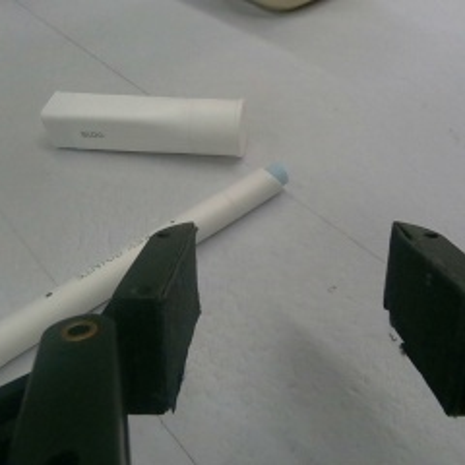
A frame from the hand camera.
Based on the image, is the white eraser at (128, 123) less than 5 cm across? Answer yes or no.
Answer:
yes
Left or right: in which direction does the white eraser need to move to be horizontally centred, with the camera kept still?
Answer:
right
